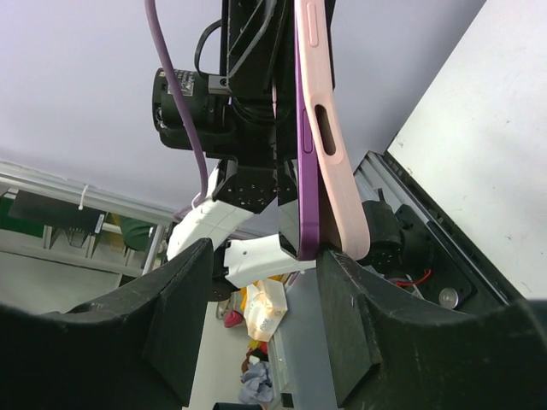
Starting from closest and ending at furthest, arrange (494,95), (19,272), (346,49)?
(494,95)
(346,49)
(19,272)

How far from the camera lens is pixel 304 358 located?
74.8cm

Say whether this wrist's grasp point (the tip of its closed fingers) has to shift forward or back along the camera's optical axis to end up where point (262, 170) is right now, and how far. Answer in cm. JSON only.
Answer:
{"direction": "forward", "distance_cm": 17.4}

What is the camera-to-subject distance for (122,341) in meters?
0.057

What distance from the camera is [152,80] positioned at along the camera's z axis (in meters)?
0.583

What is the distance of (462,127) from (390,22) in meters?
0.232

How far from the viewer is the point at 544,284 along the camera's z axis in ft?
1.180

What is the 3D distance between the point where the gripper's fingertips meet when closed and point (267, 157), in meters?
0.190

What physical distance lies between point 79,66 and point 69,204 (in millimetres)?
367

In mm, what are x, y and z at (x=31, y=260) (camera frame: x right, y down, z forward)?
(-2025, 481, 2801)

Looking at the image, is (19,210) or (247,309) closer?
(19,210)

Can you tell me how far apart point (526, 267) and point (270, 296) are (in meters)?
0.604

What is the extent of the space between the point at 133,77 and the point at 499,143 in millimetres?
580

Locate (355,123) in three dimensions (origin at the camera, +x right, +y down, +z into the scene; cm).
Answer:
(17.3, -16.7, 69.6)

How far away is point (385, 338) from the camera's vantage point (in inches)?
2.49

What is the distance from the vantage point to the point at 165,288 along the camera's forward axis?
87 millimetres

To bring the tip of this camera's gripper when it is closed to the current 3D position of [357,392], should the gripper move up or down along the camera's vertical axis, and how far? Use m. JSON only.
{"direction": "down", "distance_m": 0.028}

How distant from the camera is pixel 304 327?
30.86 inches

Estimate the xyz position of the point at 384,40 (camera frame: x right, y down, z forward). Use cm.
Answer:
(20.5, -29.8, 60.9)

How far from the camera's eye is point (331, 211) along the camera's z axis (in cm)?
13.0

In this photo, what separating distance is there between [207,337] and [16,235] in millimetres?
1747

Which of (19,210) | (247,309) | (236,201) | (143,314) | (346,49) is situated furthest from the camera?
(247,309)

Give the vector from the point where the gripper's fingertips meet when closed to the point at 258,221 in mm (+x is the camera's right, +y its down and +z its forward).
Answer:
(-29, 24, 664)

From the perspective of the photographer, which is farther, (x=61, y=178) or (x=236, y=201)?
(x=61, y=178)

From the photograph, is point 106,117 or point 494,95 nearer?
point 494,95

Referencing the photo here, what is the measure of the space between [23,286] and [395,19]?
3.129 metres

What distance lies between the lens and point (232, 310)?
266.3cm
